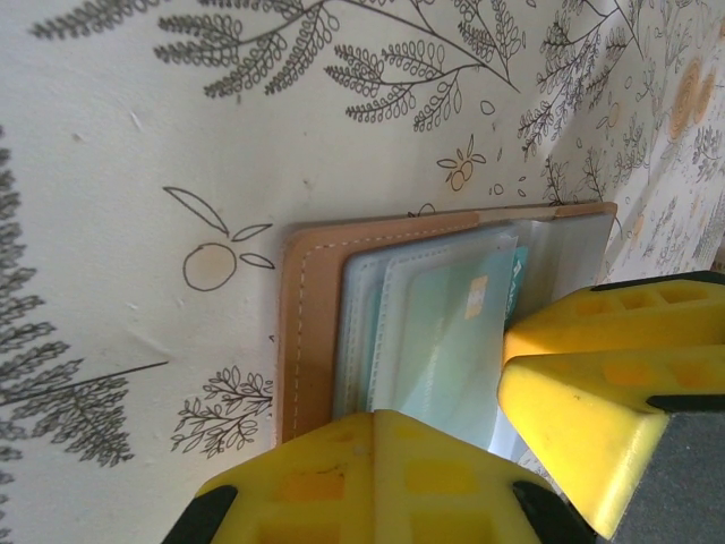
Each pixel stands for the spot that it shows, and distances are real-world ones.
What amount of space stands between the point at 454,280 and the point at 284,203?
4.9 cm

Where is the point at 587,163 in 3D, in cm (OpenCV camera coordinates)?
(8.0, -4.0, 16.0)

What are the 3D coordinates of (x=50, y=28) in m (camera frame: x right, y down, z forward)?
(-0.034, -0.026, 0.047)

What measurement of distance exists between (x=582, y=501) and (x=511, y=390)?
1.14 inches

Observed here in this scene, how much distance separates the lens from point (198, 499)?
0.200ft

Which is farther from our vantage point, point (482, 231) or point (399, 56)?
point (482, 231)

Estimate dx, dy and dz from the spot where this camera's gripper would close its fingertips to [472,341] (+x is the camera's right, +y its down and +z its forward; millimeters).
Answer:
(27, -16, 26)

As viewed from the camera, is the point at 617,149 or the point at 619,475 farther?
the point at 617,149

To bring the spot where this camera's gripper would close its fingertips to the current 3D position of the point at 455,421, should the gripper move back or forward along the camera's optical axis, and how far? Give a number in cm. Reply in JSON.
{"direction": "forward", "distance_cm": 3.3}

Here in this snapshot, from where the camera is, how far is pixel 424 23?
84mm

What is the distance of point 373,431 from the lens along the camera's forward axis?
80 mm

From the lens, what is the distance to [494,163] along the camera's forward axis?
4.56 inches

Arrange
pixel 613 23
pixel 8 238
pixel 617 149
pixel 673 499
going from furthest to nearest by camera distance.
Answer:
pixel 617 149, pixel 613 23, pixel 673 499, pixel 8 238

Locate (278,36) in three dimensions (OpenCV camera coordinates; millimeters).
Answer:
(-13, -35, 64)

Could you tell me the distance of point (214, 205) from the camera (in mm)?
65

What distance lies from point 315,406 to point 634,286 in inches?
4.26

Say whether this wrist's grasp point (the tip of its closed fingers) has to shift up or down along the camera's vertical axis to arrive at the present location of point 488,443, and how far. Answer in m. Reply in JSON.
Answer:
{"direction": "down", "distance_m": 0.024}

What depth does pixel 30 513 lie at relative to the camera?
0.198 feet

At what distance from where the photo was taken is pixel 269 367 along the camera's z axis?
83 millimetres

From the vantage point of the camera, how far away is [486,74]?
0.102 metres

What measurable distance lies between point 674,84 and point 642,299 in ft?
0.443

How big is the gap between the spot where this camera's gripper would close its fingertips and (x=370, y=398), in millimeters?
7

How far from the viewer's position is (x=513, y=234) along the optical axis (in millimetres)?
122

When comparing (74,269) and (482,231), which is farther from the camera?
(482,231)

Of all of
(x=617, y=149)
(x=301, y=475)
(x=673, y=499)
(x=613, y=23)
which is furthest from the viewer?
(x=617, y=149)

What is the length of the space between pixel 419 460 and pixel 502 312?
0.222ft
